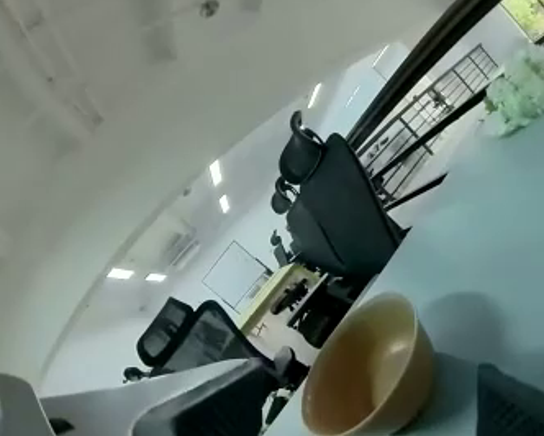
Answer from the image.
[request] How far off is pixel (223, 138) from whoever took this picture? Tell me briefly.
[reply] Seen from the camera, pixel (223, 138) lies at a depth of 303.6 centimeters.
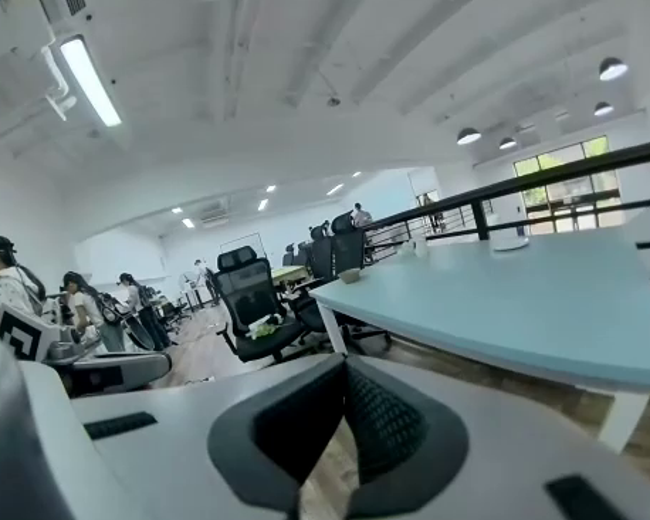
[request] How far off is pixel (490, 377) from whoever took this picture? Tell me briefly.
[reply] Seen from the camera, pixel (490, 377) lies at a depth of 92.3 centimeters.
